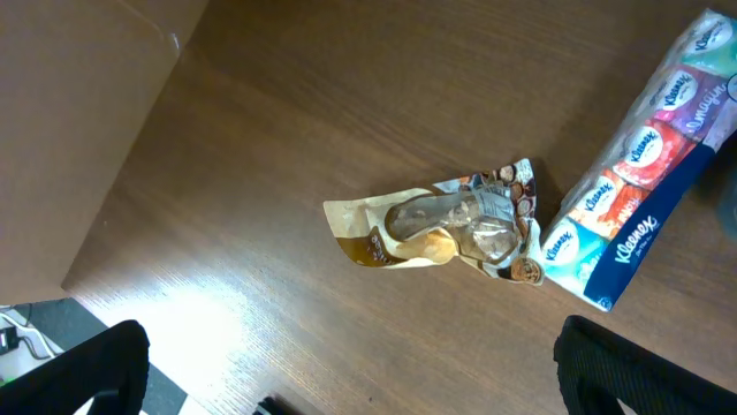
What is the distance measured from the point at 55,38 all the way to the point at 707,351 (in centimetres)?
72.7

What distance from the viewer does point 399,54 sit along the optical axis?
17.83 inches

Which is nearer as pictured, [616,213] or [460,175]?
[616,213]

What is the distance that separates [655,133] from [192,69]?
1.833 feet

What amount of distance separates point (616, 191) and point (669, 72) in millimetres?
118

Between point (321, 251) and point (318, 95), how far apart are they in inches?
7.77

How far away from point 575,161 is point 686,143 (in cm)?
9.3

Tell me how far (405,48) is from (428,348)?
347 mm

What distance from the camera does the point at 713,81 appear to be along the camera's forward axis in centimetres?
30.8

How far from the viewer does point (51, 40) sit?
40.5 cm

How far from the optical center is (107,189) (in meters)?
0.540

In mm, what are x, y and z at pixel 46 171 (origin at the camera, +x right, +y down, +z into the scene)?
(-400, -47, 458)

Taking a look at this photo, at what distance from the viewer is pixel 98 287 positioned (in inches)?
20.64

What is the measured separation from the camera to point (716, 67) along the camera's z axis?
309mm

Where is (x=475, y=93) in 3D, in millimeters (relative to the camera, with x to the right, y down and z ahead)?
(119, -130, 422)

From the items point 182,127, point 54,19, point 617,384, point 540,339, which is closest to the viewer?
point 617,384

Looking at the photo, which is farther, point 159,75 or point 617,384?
point 159,75

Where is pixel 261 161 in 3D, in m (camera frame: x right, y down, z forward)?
(-0.138, -0.061, 0.482)

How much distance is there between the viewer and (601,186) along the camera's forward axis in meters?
0.322

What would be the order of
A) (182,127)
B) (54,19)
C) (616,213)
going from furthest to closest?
(182,127) → (54,19) → (616,213)

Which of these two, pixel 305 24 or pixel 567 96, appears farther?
pixel 305 24

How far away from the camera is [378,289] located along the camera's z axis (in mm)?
420

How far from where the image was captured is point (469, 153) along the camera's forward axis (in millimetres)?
415
